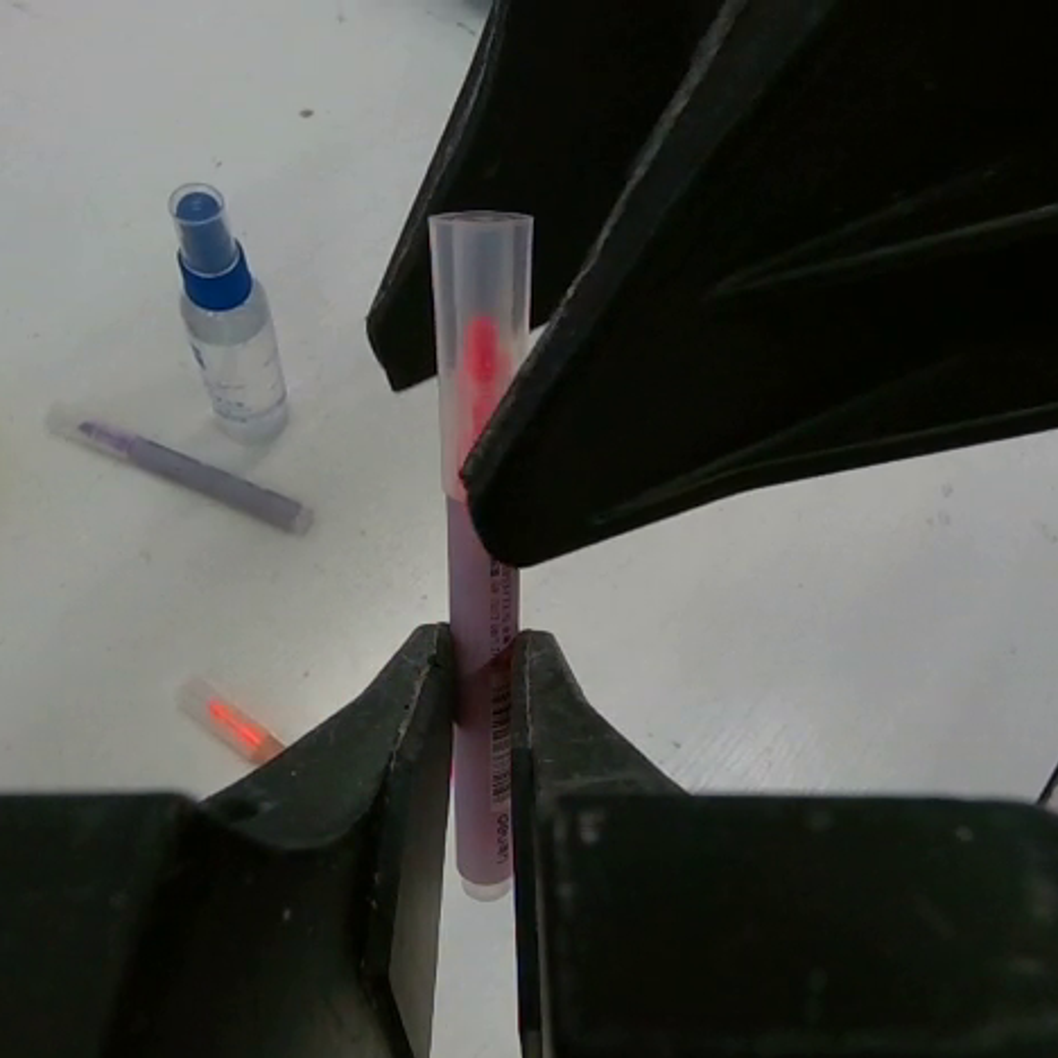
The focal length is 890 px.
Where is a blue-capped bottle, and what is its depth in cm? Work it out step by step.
Pixel: (227, 306)
Endpoints: (187, 324), (265, 300)
Size in the image = sqrt((265 - 187)^2 + (324 - 300)^2) = 82 px
Physical size ≈ 2.9 cm
Distance from the camera = focal length * physical size / size in the image = 890 * 2.9 / 82 = 31.5 cm
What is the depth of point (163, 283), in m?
0.414
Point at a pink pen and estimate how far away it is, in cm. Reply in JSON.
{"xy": [482, 247], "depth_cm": 11.0}
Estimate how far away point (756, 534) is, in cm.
40.7
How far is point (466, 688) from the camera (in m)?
0.140
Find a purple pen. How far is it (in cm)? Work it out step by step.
Pixel: (107, 439)
Endpoints: (48, 414), (311, 524)
Size in the image = sqrt((311 - 48)^2 + (524 - 414)^2) = 285 px
Physical size ≈ 12.5 cm
Distance from the camera = focal length * physical size / size in the image = 890 * 12.5 / 285 = 39.0 cm
